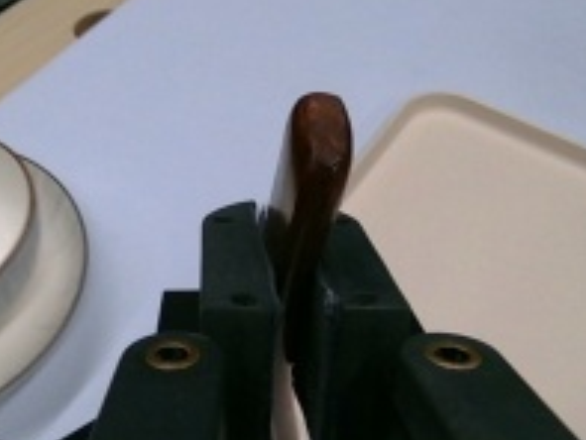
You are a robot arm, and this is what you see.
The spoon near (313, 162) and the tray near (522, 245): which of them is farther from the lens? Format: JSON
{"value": "tray"}

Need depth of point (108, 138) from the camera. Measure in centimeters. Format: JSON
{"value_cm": 41.9}

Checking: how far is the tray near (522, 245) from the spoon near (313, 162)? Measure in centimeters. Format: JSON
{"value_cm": 33.0}

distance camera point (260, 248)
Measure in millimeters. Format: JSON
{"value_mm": 99}

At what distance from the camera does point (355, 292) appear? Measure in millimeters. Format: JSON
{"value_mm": 85}

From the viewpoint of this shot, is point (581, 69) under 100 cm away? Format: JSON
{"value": true}

